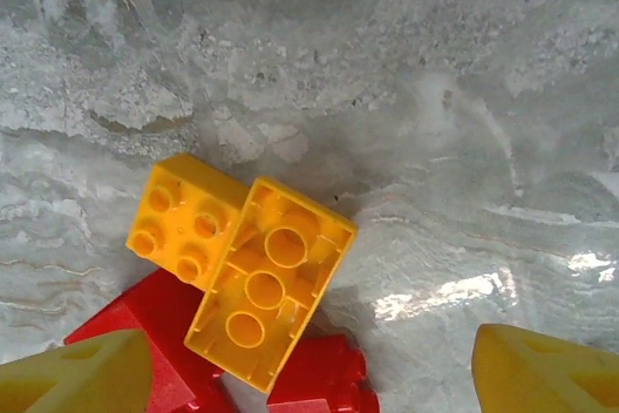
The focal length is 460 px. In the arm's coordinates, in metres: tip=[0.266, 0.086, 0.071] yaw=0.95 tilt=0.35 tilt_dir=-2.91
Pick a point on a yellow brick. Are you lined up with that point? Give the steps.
Yellow brick: pixel (265, 282)
Going straight down, the gripper lands at: (359, 248)
Offset right in the image ≈ -0.026 m
Offset up in the image ≈ -0.006 m
Image right, in the arm's axes = (cos(yaw), sin(yaw)) = (cos(0.95), sin(0.95)) = (0.582, 0.813)
Image up, in the arm's axes = (-sin(yaw), cos(yaw)) = (-0.813, 0.582)
Move = offset right × image right + offset up × image up = -0.026 × (0.582, 0.813) + (-0.006) × (-0.813, 0.582) = (-0.010, -0.025) m
Target = tip + move = (0.266, 0.086) + (-0.010, -0.025) = (0.256, 0.061) m
Distance to move = √((-0.010)² + (-0.025)²) = 0.027 m
Lined up (within 0.02 m)? 0.027 ≥ 0.02, so no
